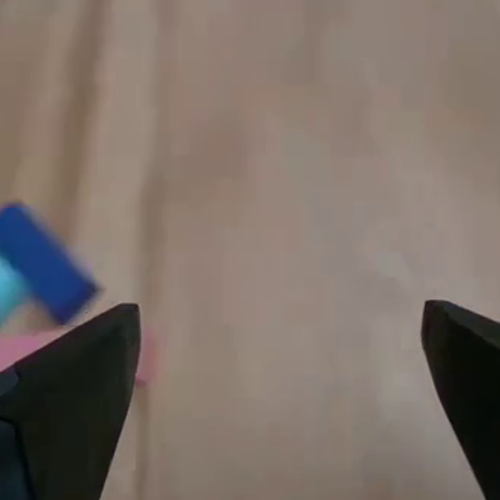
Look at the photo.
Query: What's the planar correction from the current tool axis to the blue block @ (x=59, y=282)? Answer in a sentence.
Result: Aligning the claw with the blue block @ (x=59, y=282) in the gripper's own frame takes 3.7 inches to the left and 1.7 inches down.
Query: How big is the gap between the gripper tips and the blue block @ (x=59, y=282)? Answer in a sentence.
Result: The straight-line distance between the gripper tips and the blue block @ (x=59, y=282) is 5.9 inches.
